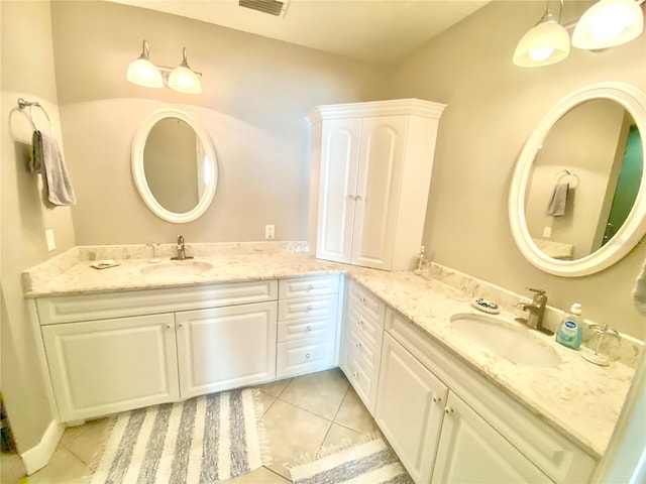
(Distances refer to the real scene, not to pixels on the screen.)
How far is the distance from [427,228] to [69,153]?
8.04 feet

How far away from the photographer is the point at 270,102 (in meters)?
2.04

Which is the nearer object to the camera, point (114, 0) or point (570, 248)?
point (570, 248)

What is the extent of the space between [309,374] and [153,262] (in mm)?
1424

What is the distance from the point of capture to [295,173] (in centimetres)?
220

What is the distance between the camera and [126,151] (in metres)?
1.78

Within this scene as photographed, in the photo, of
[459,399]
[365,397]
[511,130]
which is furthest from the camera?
[365,397]

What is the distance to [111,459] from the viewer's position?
137 centimetres

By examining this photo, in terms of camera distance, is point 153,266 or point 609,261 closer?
point 609,261

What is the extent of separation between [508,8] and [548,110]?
2.07 ft

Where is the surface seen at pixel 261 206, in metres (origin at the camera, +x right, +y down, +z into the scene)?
(-0.51, -0.30, 2.17)

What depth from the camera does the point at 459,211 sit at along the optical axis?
169 centimetres

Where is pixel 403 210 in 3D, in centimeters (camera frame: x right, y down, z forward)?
(56, -22, 184)

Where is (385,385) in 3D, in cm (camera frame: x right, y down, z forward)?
(35, 81, 148)

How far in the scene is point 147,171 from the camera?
1847 mm

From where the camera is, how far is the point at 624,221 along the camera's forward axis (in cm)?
100

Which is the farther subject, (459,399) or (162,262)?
(162,262)

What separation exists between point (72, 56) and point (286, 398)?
2572 mm

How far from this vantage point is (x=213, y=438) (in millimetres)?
1508

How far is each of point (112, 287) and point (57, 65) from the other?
1.41 meters

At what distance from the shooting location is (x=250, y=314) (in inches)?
68.0

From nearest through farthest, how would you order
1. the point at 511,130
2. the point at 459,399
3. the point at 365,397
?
the point at 459,399
the point at 511,130
the point at 365,397

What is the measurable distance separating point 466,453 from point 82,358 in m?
1.90
